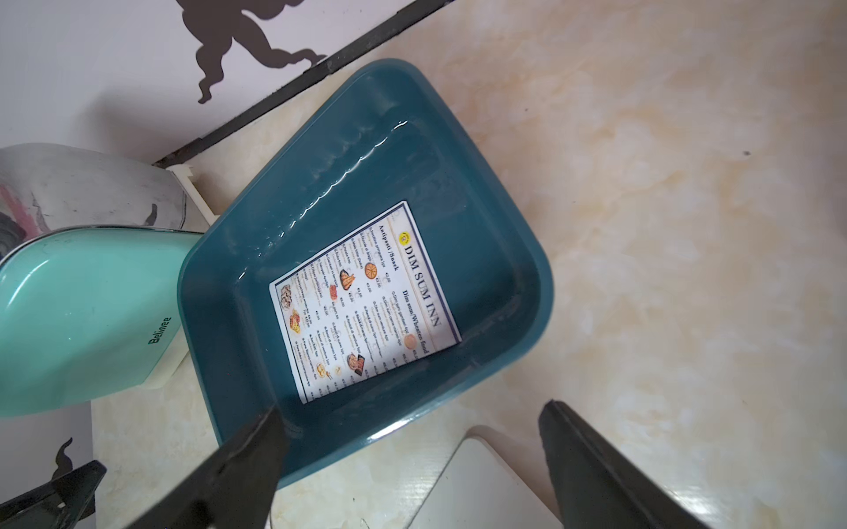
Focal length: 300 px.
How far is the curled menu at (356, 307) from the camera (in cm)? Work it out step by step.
True size ≈ 14.0 cm
Endpoints: (331, 244), (382, 373)
Apparent size = √((382 - 331)² + (373 - 244)²) = 139 px
Depth = focal length · true size / apparent size = 300 · 14.0 / 139 = 30.2 cm
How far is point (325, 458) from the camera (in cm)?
23.9
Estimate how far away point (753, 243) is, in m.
0.201
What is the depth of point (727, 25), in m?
0.212
